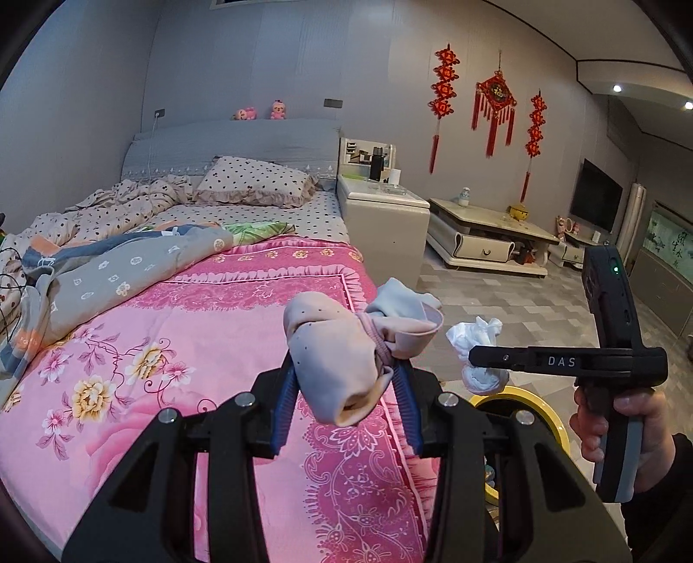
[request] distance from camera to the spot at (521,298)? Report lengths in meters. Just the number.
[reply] 1.825
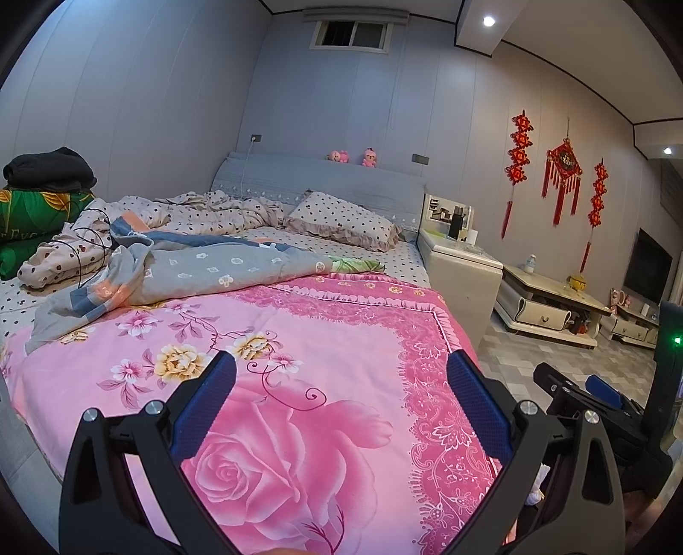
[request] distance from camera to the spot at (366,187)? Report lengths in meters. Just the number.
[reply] 2.157
